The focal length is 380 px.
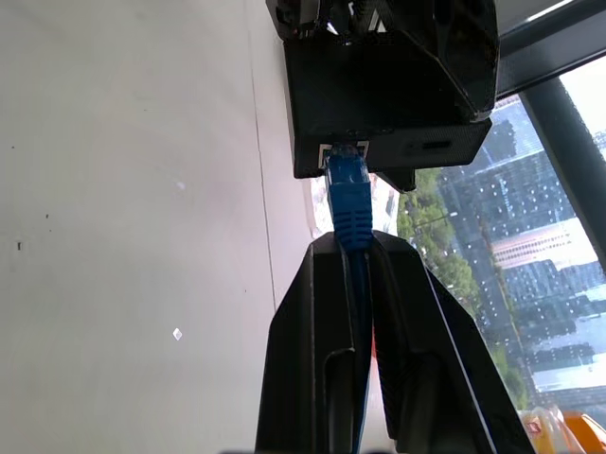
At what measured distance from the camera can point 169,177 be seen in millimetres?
255

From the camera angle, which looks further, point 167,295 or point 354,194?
point 167,295

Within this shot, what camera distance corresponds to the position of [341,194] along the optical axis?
8.9 centimetres

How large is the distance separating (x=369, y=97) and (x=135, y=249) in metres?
0.156

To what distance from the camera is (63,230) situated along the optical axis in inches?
6.75

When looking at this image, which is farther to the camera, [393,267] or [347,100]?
[347,100]

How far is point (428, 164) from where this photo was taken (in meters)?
0.114

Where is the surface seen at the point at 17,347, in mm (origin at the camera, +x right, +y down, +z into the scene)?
(-106, 46, 139)

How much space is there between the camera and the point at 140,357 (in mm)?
184

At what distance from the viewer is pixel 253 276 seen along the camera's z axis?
0.303 metres

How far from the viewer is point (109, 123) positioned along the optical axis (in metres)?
0.221

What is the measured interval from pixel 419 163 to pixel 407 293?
5.9cm

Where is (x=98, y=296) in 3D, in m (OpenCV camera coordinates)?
(-0.094, 0.033, 0.176)

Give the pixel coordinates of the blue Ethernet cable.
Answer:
[350,202]

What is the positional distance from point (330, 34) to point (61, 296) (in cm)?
15.1

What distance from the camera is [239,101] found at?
0.388 meters

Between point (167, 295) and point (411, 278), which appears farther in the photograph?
point (167, 295)

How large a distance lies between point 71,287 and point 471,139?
0.170 metres
